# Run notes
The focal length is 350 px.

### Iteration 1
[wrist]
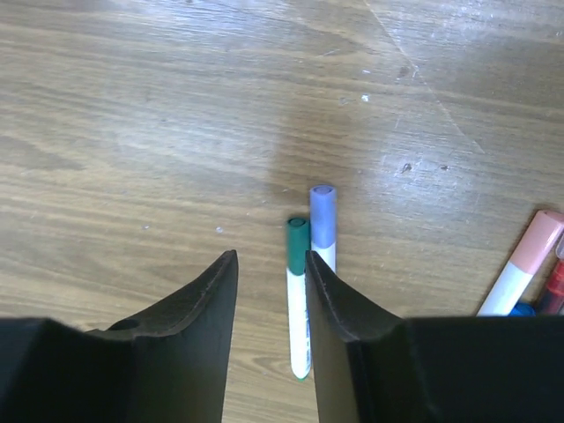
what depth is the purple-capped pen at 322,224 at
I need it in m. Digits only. 0.175
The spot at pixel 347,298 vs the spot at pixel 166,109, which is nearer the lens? spot at pixel 347,298
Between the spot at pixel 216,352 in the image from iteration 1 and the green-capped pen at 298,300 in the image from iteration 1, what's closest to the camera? spot at pixel 216,352 in the image from iteration 1
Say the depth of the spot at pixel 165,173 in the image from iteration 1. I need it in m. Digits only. 0.183

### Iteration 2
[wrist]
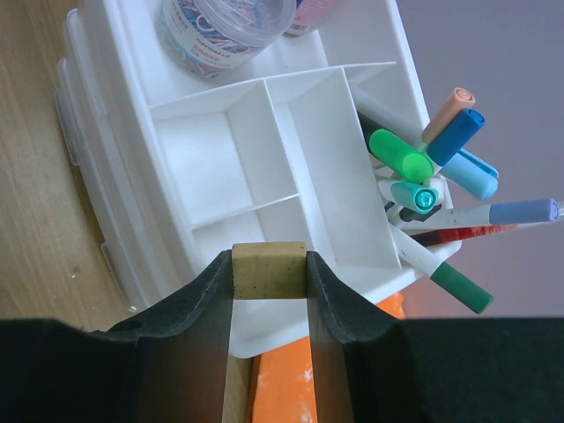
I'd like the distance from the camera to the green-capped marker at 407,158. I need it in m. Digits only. 0.174
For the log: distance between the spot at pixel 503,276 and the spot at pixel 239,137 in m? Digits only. 0.413
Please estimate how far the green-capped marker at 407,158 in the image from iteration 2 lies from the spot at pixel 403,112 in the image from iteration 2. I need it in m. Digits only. 0.070
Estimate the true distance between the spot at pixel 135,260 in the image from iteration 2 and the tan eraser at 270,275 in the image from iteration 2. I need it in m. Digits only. 0.172
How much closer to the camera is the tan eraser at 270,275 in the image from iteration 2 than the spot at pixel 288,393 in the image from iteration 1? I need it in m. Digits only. 0.119
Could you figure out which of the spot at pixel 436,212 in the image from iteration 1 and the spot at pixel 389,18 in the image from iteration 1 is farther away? spot at pixel 436,212 in the image from iteration 1
